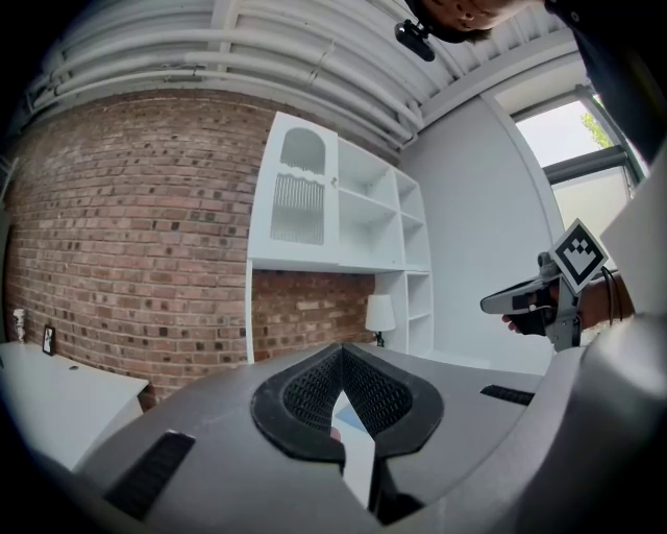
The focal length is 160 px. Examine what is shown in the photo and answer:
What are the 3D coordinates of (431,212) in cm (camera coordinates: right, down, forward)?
(82.2, -47.1, 123.0)

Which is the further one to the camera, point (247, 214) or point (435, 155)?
point (435, 155)

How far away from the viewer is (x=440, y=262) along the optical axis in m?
1.172

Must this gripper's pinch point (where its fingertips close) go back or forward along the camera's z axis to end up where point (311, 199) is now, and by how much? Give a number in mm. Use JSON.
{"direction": "forward", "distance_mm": 424}

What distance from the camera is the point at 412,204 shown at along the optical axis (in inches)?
40.60

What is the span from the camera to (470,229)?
0.961 m

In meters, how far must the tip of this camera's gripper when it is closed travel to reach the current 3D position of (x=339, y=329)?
0.832

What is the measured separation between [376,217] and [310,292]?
57.2 cm

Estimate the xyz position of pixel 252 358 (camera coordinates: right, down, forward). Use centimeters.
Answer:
(-24.8, 26.9, 38.6)

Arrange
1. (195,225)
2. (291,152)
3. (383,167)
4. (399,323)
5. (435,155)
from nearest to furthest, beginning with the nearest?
(291,152), (195,225), (399,323), (383,167), (435,155)

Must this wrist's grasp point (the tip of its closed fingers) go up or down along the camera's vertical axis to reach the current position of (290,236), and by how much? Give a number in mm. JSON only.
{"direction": "up", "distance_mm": 146}

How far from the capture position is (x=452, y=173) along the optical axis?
104.1cm

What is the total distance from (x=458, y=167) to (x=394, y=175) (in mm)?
715

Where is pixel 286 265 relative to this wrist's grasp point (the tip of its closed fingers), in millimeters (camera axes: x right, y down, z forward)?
(-201, -54, 456)

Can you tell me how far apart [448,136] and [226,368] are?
2.283 meters

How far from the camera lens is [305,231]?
51.0 cm

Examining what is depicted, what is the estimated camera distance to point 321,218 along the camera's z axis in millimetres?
545

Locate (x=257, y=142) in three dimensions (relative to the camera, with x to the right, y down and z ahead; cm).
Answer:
(-48.2, -74.1, 74.3)

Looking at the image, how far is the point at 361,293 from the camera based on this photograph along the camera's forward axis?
0.990 metres

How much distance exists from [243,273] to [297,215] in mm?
399

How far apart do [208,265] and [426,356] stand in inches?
48.23

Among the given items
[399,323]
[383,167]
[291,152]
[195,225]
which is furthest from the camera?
[383,167]

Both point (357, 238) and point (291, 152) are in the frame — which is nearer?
point (291, 152)

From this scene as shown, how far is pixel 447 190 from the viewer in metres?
1.097

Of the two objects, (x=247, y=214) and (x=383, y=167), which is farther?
(x=383, y=167)

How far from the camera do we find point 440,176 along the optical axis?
1.138 metres

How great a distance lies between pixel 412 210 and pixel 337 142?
2.270 ft
